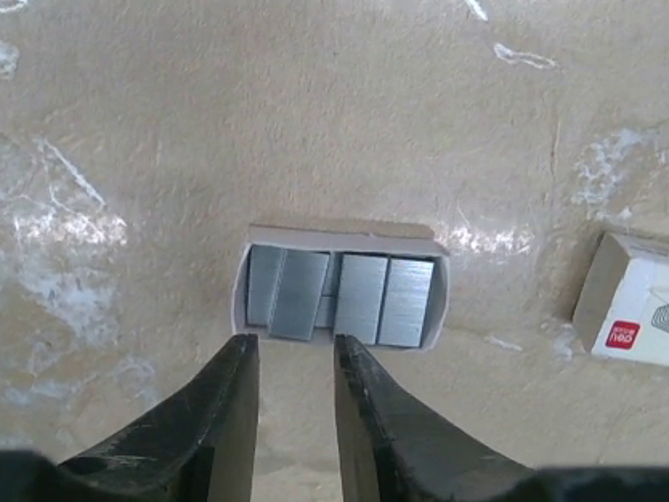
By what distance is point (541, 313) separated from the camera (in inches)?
7.69

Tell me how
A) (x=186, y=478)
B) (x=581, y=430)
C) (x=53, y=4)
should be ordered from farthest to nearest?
(x=581, y=430)
(x=53, y=4)
(x=186, y=478)

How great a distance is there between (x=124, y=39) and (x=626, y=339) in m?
0.159

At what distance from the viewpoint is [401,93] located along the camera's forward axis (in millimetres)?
170

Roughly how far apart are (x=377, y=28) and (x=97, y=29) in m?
0.071

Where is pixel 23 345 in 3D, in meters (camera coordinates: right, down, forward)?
(-0.094, 0.029, 0.185)

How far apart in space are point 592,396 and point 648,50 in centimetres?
10.6

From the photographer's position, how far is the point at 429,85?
0.557ft

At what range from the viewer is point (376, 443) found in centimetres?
8.3

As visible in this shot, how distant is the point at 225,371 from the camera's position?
0.378 ft

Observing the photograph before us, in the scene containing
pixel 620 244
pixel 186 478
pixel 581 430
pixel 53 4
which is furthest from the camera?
pixel 581 430

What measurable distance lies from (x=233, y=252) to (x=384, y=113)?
2.25 inches

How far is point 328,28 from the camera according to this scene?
16.3cm

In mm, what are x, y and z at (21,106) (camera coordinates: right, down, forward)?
(-82, -38, 162)

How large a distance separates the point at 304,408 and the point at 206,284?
0.052 meters

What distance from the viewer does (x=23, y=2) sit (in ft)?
0.506

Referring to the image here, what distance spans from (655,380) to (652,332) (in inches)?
1.36

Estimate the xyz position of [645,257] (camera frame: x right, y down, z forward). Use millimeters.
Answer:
(85, 2, 175)

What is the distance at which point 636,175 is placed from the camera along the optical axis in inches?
7.21

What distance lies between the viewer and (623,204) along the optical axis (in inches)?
7.31

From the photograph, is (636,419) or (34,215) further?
(636,419)

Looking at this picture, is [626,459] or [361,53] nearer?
[361,53]

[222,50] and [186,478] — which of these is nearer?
[186,478]
